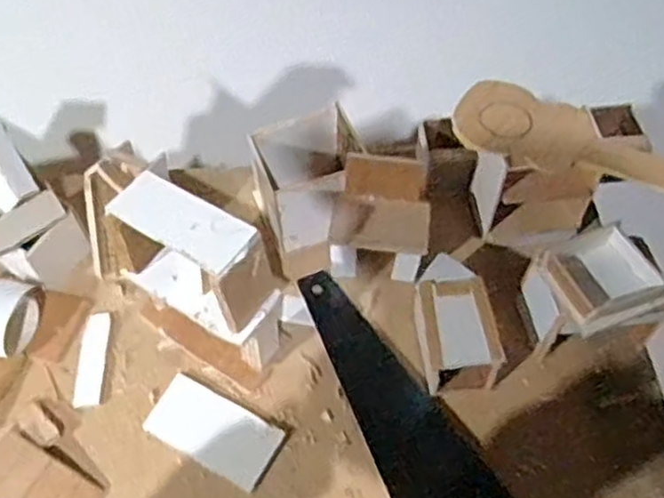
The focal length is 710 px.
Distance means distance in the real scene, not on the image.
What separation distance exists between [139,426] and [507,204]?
35.3cm

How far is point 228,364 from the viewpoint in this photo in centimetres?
58.7

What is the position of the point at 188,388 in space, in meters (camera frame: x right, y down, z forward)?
(-0.116, 0.112, 0.569)

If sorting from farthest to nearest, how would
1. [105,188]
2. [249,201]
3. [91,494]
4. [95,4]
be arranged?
[95,4] → [249,201] → [105,188] → [91,494]

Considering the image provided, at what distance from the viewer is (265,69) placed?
105.0cm

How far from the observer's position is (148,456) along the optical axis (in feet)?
1.79

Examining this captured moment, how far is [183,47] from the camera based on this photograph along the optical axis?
1032 millimetres

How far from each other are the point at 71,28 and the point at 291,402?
2.411ft

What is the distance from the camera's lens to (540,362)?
575 mm

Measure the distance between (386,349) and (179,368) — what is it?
0.17 metres

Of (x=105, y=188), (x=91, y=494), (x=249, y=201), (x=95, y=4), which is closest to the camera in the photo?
(x=91, y=494)

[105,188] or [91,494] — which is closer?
[91,494]

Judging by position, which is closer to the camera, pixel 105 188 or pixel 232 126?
pixel 105 188

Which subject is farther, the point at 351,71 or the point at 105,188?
the point at 351,71

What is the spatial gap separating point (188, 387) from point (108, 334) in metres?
0.09

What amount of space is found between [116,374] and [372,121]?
25.13 inches

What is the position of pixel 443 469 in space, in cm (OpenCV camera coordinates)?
(8.3, 16.6, 54.1)

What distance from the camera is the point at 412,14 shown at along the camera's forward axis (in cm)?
106.5

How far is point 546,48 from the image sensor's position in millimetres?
1087

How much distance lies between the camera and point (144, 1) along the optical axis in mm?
1008

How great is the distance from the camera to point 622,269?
21.10 inches

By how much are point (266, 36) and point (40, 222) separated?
556 millimetres

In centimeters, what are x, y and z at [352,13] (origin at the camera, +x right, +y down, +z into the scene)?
(3.0, -34.7, 103.4)
